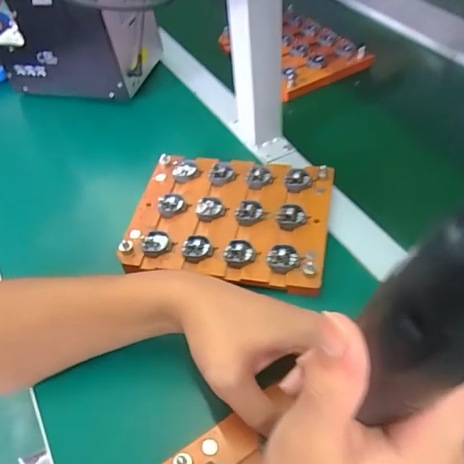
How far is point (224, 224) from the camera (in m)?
0.441
